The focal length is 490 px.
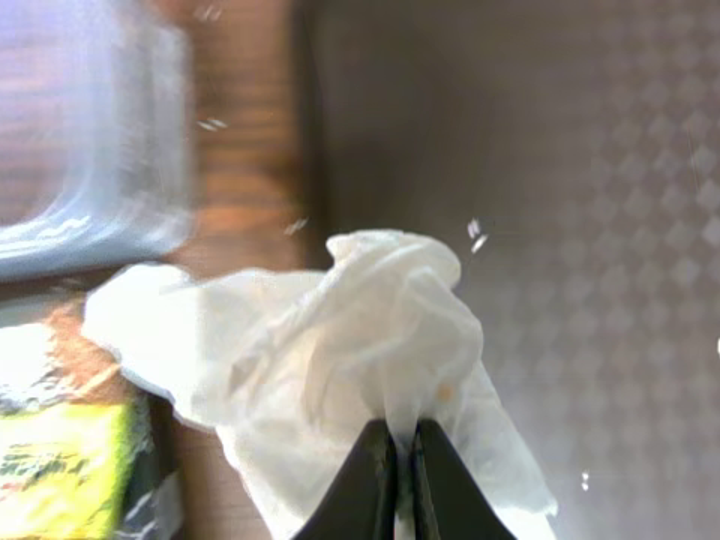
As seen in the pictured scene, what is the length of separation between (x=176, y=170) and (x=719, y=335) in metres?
0.257

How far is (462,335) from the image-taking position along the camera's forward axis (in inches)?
4.62

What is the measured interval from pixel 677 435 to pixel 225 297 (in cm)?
20.9

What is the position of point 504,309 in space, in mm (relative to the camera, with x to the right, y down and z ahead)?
(68, 19, 223)

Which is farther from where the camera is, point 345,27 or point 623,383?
point 345,27

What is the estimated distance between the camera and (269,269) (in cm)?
23.4

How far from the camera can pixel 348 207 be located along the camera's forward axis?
232 millimetres

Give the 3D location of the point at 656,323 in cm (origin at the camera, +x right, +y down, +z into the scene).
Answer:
(14.0, 2.5, 21.8)

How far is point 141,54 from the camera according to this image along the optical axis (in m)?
0.181

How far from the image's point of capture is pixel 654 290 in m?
0.219

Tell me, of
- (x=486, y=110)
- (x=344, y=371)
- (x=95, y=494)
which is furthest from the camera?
(x=486, y=110)

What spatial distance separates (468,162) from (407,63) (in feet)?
0.188

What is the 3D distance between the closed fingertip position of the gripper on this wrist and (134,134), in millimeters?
136

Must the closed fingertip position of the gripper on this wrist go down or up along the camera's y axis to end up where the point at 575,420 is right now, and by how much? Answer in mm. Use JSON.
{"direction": "down", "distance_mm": 36}

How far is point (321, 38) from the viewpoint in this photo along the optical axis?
0.239 metres

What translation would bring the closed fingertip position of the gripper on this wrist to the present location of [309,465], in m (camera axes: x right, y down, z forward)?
(-0.021, 0.019, 0.037)

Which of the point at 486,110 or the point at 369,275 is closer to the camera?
the point at 369,275

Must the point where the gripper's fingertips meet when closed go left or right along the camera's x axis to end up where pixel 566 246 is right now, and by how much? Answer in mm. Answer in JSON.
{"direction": "right", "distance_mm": 90}

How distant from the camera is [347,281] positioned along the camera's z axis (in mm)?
126

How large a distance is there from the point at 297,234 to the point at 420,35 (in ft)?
0.376

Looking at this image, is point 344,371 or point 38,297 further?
point 38,297

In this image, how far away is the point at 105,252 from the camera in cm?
20.5

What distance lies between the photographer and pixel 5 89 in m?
0.235

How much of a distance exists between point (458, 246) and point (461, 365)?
0.119 meters

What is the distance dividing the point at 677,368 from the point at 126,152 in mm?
244

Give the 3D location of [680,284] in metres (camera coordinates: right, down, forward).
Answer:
(0.152, 0.007, 0.218)

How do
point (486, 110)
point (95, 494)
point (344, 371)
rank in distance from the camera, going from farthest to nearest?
point (486, 110) → point (95, 494) → point (344, 371)
